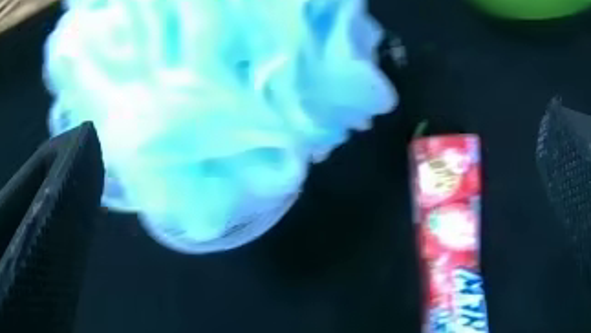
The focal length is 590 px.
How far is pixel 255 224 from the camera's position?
21.8 cm

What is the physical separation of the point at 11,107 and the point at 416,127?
20.4 cm

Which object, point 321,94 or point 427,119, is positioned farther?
point 427,119

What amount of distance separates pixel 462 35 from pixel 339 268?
0.431 ft

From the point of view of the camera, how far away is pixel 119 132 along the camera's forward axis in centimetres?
19.4

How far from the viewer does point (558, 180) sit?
116mm

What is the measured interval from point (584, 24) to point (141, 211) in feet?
0.778

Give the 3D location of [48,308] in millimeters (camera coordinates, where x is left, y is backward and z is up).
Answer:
(39, -93, -23)

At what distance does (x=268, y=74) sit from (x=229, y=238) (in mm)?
64

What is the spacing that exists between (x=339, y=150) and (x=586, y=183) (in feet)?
0.622

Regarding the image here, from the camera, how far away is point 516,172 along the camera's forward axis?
0.959 ft

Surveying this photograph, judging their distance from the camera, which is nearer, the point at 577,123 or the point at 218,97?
the point at 577,123

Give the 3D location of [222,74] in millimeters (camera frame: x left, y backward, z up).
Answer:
(24, -190, 30)

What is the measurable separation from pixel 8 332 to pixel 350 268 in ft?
0.723

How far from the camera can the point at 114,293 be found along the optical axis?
0.936ft

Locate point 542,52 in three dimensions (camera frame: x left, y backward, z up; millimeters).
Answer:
(-123, -299, 57)

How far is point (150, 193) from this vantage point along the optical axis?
0.659 feet

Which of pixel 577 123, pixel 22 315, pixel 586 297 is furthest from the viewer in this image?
pixel 586 297

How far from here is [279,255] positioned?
0.288 metres

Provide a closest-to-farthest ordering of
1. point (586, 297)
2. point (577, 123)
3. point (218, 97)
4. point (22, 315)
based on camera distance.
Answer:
point (22, 315) → point (577, 123) → point (218, 97) → point (586, 297)

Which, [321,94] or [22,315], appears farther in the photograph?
[321,94]

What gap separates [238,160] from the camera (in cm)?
20.5

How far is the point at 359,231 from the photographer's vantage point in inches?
11.39
